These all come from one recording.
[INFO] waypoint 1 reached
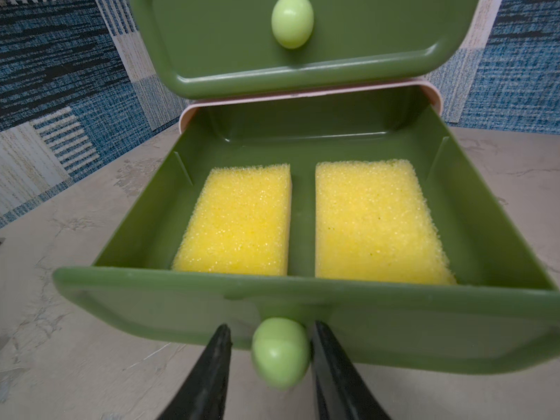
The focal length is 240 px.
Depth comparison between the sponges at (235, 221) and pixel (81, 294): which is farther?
The sponges at (235, 221).
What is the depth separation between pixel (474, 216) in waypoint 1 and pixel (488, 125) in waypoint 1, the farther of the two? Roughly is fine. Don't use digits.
Three hundred millimetres.
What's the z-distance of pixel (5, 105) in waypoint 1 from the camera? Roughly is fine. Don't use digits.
Three hundred seventy-two millimetres.
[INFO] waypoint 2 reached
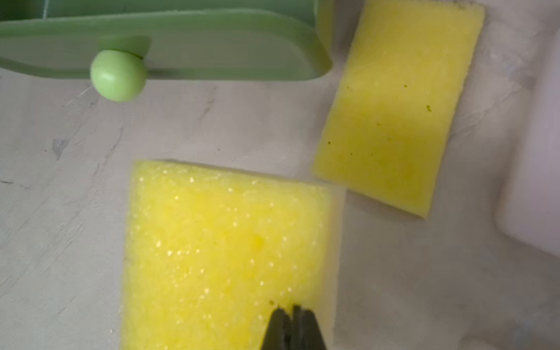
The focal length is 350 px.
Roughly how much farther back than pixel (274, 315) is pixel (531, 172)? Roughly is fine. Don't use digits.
Sixty-nine millimetres.
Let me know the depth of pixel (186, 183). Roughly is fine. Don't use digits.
One hundred eighteen millimetres.
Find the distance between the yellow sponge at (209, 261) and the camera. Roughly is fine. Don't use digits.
One hundred fifteen millimetres.
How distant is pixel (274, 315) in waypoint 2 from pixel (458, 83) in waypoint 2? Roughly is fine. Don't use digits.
One hundred fifty-nine millimetres.
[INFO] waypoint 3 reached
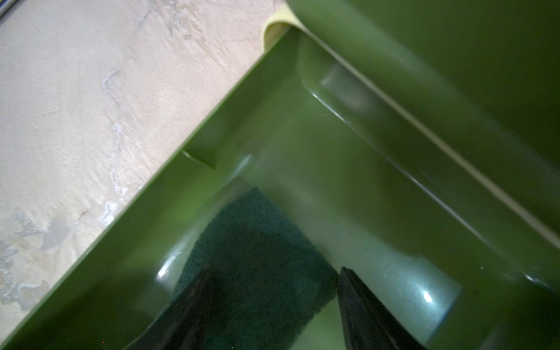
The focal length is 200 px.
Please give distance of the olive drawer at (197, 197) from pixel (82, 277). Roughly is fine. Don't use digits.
Fifty-seven millimetres.
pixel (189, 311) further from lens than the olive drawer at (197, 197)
Nope.
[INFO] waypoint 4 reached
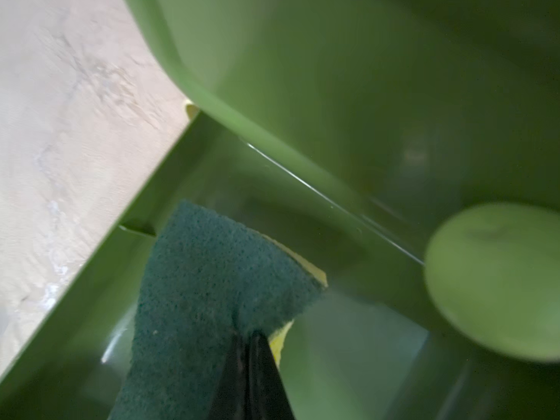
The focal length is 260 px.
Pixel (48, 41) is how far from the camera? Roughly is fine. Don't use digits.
One hundred seventy-four millimetres.
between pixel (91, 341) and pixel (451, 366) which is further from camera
Pixel (451, 366).
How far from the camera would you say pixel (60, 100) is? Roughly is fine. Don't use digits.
One hundred sixty-six millimetres.
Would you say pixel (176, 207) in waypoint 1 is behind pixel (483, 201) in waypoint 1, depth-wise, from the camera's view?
Yep.
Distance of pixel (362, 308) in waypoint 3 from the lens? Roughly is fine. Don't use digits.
Seventy-six millimetres.
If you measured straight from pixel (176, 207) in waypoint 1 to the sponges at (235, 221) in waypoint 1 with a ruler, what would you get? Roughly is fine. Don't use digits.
Forty-six millimetres.
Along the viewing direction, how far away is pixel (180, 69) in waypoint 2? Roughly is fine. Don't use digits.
One hundred seventy-seven millimetres.
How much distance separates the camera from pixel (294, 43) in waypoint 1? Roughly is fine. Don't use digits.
One hundred forty-one millimetres.
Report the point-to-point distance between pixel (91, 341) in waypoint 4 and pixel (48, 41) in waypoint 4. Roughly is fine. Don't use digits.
Two hundred six millimetres.
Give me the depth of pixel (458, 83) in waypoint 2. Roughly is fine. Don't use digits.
One hundred eighty-eight millimetres.
